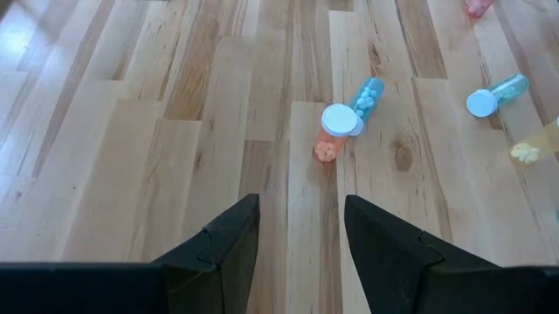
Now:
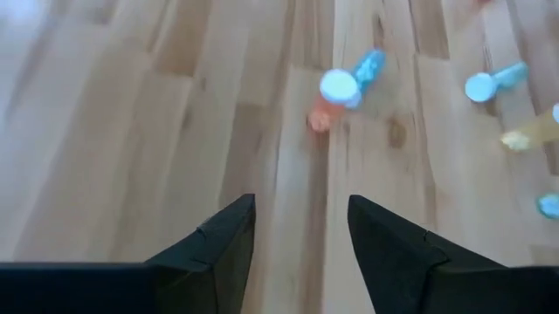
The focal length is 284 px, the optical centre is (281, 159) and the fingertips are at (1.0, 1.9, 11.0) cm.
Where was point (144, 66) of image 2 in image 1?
[156, 114]
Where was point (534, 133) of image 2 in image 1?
[542, 143]
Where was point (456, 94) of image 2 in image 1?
[458, 112]
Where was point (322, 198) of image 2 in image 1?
[335, 227]
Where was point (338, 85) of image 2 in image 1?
[339, 118]
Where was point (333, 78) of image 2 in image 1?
[333, 112]
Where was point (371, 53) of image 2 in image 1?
[369, 81]
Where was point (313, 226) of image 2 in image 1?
[327, 254]
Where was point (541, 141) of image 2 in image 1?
[551, 152]
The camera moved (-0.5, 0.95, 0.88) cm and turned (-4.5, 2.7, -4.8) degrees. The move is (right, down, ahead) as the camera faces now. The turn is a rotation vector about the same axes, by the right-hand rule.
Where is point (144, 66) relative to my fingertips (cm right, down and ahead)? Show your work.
Same point in image 1: (156, 114)
Lens distortion: small, but the point shifts too little to triangulate reliably
Depth by eye ≈ 26.2 cm
Right of the camera ≈ -12.8 cm
Down from the camera ≈ -8.7 cm
Offset = (right, down, depth) - fingertips = (-12.8, -8.7, 26.2) - (1.0, 1.9, 11.0) = (-13.8, -10.6, 15.2) cm
Between the fingers? no
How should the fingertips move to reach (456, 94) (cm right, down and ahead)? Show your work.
Same point in image 1: (458, 112)
Lens distortion: small
Corrected for the turn = (458, 112) rotated by (4.5, -2.7, 4.8) degrees = (446, 105)
Disparity in y = 105 - 94 = 11 px
Pixels from centre = 105 - 159 = -54 px
Depth = (focal length × move down - pixels from centre × move ahead) / disparity = (284 × 0.95 - (-54) × 0.88) / 11 = (269.8 - (-47.52)) / 11 = 317.32 / 11 = 28.8 cm
Right of the camera ≈ 17.9 cm
Down from the camera ≈ -6.7 cm
Offset = (right, down, depth) - fingertips = (17.9, -6.7, 28.8) - (1.0, 1.9, 11.0) = (16.9, -8.6, 17.8) cm
Between the fingers? no
